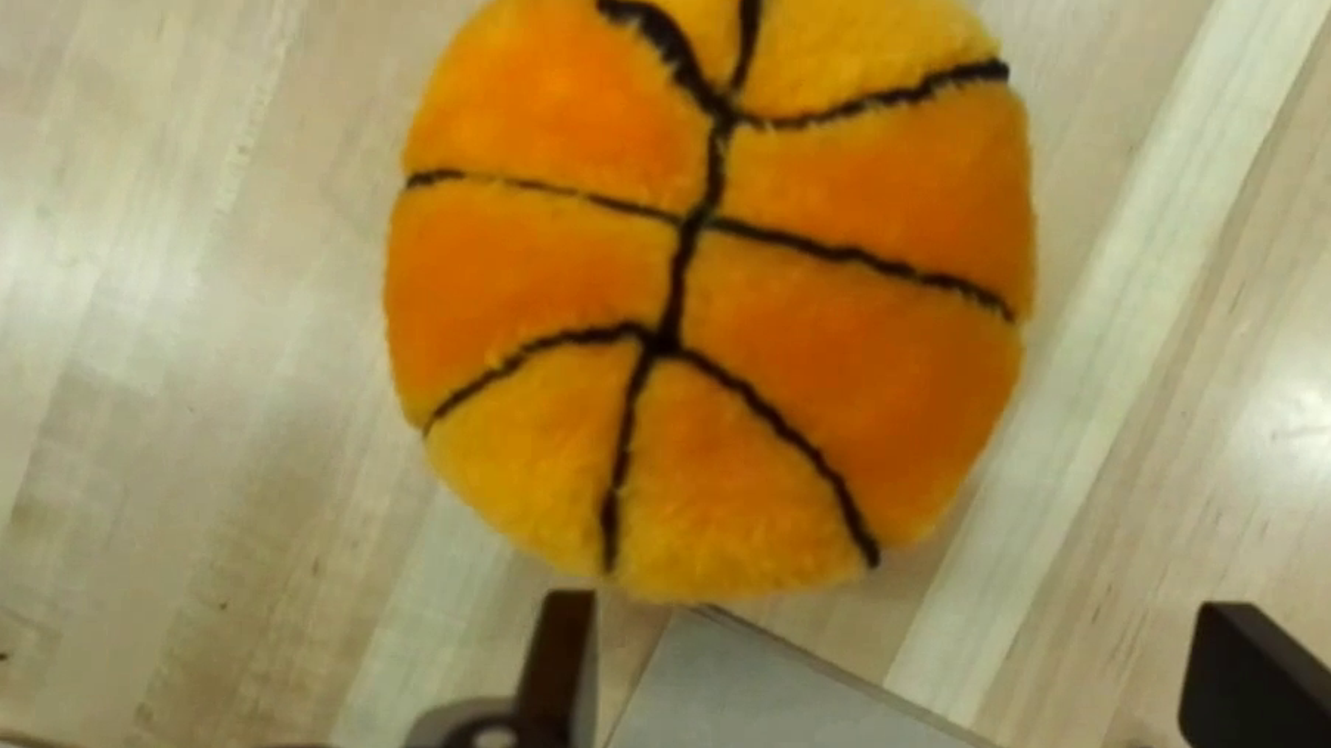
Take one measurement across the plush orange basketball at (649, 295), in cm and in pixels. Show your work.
Real span ≈ 12.3 cm
Endpoints: (384, 295), (1033, 295)
Span in the image = 1033 - 384 = 649 px
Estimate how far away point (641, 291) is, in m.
0.183
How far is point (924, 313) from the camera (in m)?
0.188
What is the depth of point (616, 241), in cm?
18.3
